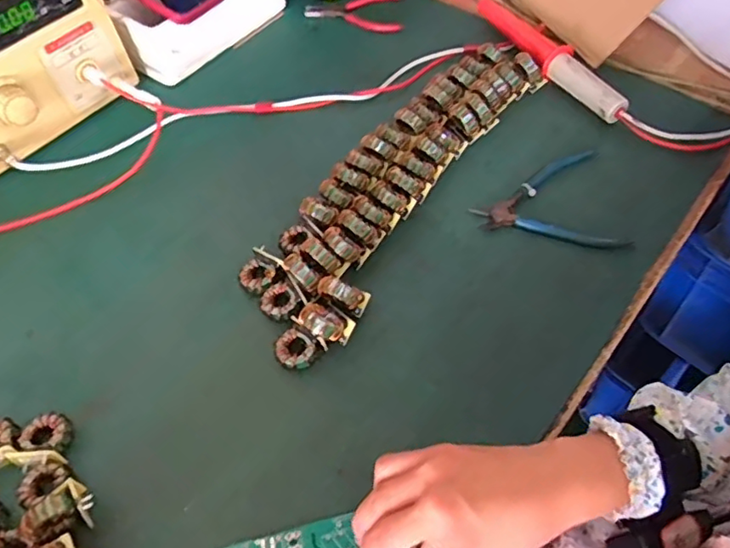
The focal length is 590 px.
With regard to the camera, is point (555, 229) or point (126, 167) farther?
point (126, 167)

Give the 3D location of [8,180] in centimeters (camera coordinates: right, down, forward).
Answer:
(-35.2, -9.2, 60.8)

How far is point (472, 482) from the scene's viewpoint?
1.076ft

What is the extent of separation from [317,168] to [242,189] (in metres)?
0.077

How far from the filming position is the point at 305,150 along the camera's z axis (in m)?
0.609

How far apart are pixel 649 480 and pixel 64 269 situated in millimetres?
506

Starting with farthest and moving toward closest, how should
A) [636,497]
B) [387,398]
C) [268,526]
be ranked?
[387,398] → [268,526] → [636,497]

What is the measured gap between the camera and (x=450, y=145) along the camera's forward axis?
0.589m

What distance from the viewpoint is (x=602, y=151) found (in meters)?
0.582

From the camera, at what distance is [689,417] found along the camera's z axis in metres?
0.357

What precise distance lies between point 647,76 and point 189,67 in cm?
53.3

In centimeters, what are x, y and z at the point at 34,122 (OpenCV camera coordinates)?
(-33.3, -15.4, 62.0)

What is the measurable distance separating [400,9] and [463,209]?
0.344 m

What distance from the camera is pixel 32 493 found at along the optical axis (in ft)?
1.407

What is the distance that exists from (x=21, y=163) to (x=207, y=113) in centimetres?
18.5

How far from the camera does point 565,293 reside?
0.508 metres

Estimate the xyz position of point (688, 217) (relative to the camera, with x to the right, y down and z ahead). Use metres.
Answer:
(0.315, -0.055, 0.548)

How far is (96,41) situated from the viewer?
630 millimetres

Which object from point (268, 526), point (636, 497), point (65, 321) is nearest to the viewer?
point (636, 497)

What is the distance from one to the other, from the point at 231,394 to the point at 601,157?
418 millimetres

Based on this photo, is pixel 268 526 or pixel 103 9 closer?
pixel 268 526

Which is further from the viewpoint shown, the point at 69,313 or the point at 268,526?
the point at 69,313

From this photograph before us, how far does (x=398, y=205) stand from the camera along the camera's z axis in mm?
550
